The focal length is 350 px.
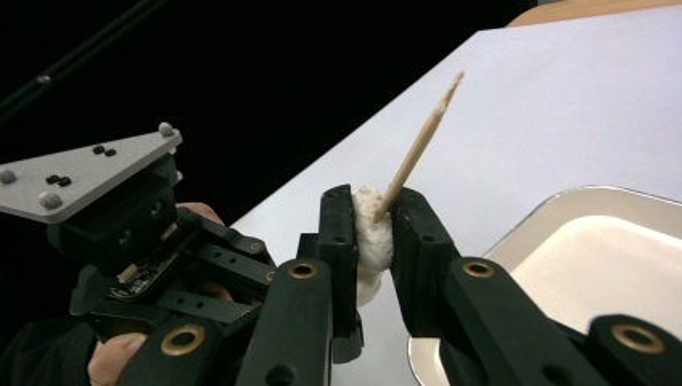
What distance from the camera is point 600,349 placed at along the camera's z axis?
0.175 ft

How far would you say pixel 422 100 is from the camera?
0.457 meters

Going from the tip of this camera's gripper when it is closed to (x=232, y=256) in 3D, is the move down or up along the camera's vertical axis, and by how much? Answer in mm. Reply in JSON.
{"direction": "down", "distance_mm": 23}

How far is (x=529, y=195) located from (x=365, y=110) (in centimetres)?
94.7

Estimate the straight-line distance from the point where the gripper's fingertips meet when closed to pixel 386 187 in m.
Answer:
0.238

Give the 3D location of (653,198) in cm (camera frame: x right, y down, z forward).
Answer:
(15.2, 0.3, 16.8)

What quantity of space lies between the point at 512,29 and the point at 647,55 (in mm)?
229

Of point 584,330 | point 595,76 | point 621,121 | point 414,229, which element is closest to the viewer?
point 414,229

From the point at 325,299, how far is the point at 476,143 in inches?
11.59

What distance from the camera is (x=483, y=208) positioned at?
0.255 meters

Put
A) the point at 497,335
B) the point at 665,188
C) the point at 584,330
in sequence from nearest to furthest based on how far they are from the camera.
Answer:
1. the point at 497,335
2. the point at 584,330
3. the point at 665,188

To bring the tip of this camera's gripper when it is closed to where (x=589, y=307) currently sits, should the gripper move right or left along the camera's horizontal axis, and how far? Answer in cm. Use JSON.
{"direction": "right", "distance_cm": 11.0}

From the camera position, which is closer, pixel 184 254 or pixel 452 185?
pixel 184 254

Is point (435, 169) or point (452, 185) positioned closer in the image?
point (452, 185)

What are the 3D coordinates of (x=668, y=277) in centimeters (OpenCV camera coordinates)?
(14.8, 3.8, 15.7)

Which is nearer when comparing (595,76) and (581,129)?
(581,129)

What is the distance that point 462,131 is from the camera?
0.350 m

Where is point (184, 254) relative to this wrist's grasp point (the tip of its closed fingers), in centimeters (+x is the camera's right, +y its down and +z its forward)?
(-8.1, 2.2, 4.8)

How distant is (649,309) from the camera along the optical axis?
15.2 centimetres

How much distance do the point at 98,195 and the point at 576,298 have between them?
212 mm

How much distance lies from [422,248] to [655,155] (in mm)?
220

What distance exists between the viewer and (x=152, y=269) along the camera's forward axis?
5.96 inches

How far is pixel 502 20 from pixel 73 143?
1.364 meters

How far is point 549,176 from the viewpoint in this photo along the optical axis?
0.797ft

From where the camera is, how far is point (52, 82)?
873mm

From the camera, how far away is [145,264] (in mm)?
152

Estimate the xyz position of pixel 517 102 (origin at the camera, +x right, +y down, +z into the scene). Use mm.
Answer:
(170, -87, 334)
